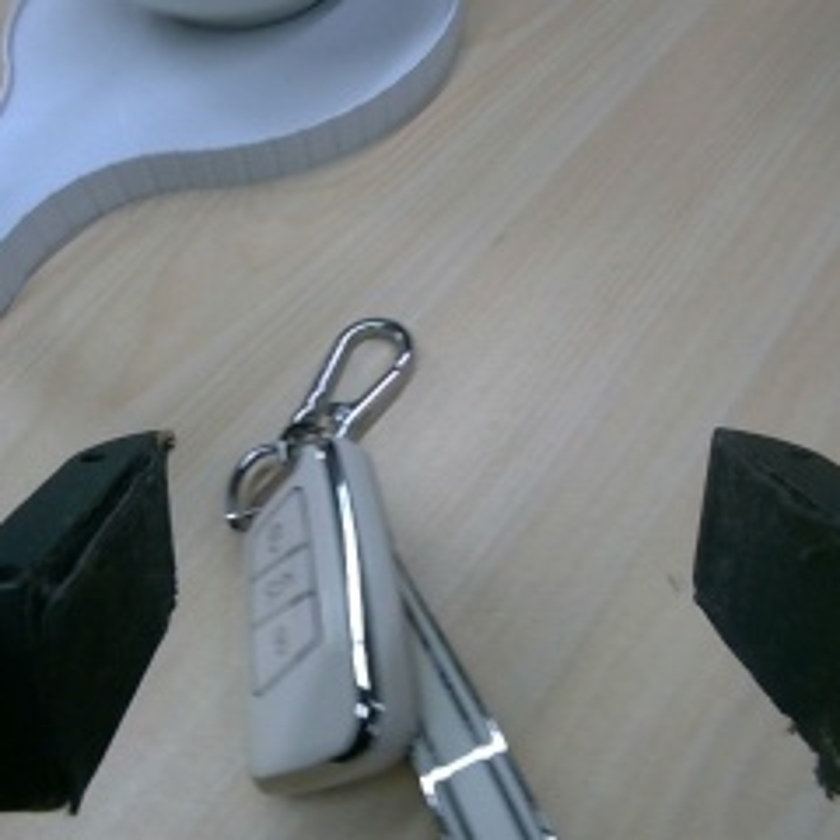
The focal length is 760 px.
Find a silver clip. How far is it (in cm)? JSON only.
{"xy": [330, 418], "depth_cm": 19.7}
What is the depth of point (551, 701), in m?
0.161
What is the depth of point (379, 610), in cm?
14.2
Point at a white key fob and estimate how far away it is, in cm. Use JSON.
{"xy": [334, 701], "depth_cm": 13.7}
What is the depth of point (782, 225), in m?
0.221
